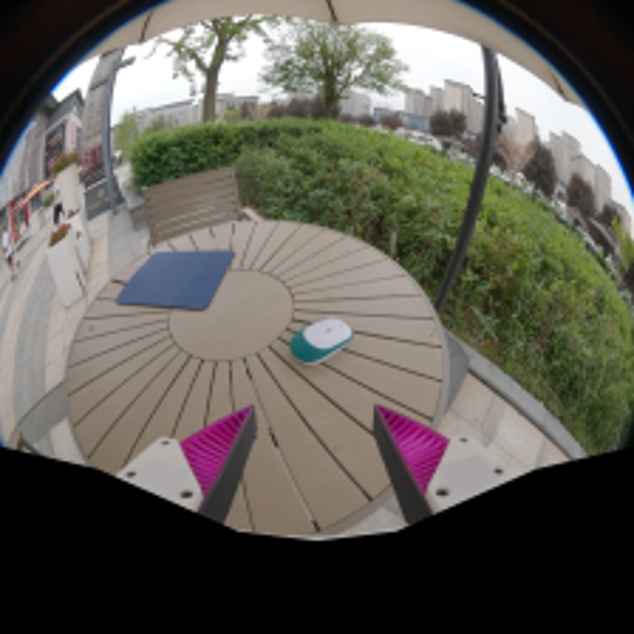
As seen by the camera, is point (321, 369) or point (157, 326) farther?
point (157, 326)

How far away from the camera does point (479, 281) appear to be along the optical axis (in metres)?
1.29

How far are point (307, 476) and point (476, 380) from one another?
141.8 cm

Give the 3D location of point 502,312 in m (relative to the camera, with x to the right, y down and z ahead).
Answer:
(1.175, -0.021, 1.247)

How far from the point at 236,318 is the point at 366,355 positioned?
0.23 metres

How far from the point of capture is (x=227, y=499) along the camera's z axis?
7.8 cm

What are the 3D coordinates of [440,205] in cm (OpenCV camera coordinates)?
(79.8, -72.0, 135.1)

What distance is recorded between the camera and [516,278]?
1137 millimetres

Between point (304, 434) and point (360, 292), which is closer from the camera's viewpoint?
point (304, 434)

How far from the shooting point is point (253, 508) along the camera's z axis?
0.685ft

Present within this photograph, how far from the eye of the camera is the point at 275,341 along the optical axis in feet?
1.28

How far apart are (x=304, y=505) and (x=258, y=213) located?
2.71 metres

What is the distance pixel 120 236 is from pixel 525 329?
3995 mm

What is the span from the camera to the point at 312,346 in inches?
13.84

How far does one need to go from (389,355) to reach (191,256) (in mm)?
506

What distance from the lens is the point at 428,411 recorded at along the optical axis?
31.0 cm

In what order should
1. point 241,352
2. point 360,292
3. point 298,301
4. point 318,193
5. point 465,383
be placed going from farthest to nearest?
point 318,193
point 465,383
point 360,292
point 298,301
point 241,352

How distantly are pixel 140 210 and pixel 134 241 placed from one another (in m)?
0.47

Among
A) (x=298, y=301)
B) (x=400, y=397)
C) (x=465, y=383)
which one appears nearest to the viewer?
(x=400, y=397)

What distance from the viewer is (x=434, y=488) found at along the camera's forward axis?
65 millimetres

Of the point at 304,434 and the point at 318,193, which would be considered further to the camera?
the point at 318,193

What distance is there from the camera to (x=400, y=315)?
0.45 metres

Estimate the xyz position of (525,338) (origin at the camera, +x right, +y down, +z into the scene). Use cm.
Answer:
(132.5, 14.2, 114.7)
